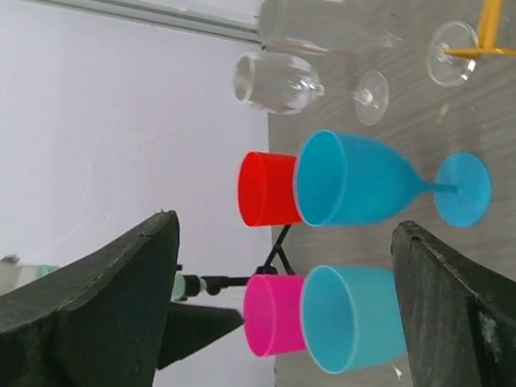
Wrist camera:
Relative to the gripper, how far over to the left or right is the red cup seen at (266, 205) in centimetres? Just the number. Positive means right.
-2.4
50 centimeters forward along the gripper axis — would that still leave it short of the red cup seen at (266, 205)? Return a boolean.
False
